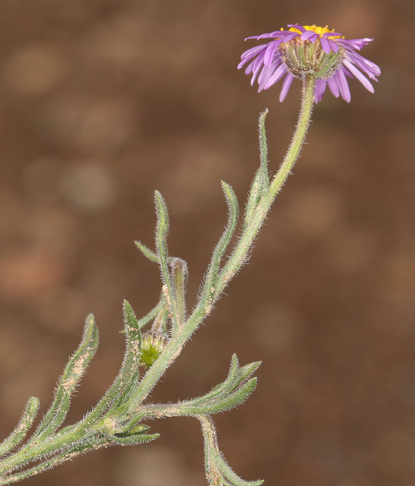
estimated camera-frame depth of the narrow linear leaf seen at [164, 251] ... 4 inches
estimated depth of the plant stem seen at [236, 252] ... 4 inches
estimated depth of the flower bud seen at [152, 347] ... 4 inches
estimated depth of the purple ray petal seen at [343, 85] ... 5 inches
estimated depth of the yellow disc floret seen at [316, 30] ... 4 inches
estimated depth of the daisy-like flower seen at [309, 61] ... 4 inches
